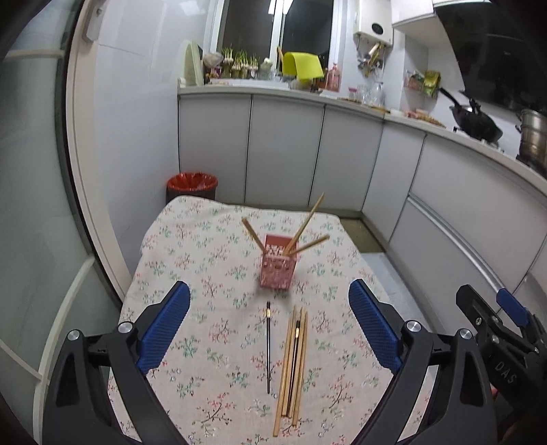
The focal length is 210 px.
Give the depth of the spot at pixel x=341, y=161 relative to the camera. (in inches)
45.7 in.
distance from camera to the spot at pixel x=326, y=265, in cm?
53.1 cm.
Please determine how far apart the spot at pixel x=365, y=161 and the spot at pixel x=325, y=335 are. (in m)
1.125 m.
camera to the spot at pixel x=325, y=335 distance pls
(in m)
0.358 m.
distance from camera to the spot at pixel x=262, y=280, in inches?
17.4 in.
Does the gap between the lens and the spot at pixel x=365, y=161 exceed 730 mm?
Yes.
